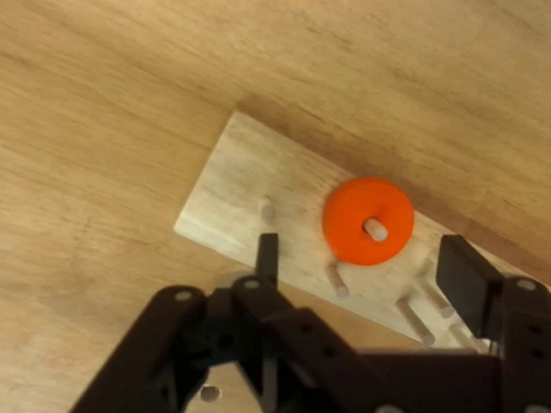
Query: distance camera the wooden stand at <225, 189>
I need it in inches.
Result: 6.8 in
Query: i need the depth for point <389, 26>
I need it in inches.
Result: 6.5 in
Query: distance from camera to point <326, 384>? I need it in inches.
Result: 3.0 in
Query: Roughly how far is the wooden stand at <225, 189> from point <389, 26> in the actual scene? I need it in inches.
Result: 3.6 in
